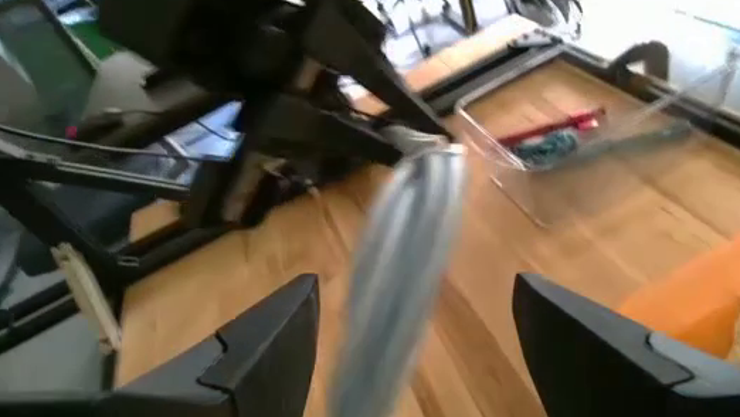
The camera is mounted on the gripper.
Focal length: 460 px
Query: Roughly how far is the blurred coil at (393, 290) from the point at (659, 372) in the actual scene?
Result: 7.8cm
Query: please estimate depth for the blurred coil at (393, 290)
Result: 13.2cm
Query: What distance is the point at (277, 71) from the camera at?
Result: 20.8cm
